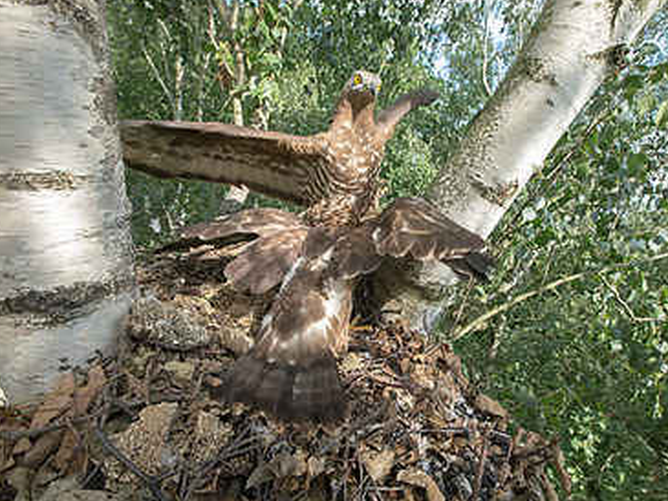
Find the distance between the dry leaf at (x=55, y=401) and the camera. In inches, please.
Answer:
21.4 inches
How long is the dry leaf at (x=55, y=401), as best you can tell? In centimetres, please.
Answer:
8.6 centimetres
